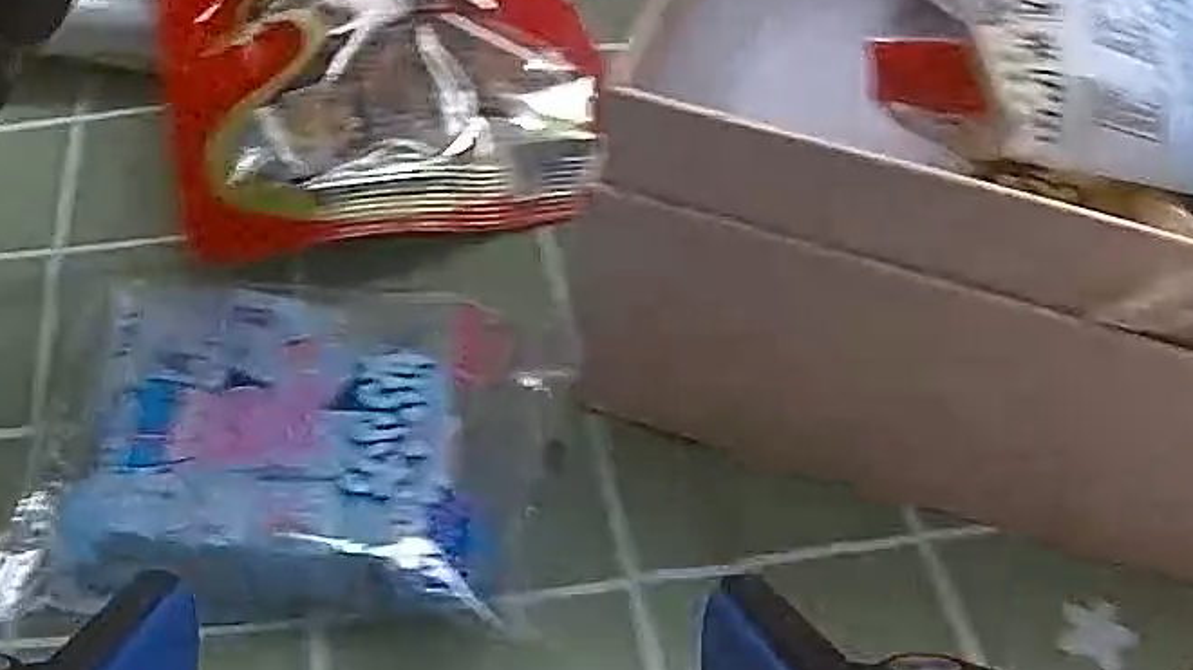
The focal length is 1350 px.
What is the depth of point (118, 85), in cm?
31.7
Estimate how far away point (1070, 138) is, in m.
0.183
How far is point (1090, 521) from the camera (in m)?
0.200
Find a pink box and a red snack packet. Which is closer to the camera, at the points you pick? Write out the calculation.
Pink box: at (792, 280), depth ≈ 19.8 cm
Red snack packet: at (360, 53), depth ≈ 28.4 cm
Depths: 19.8 < 28.4
Closer: pink box
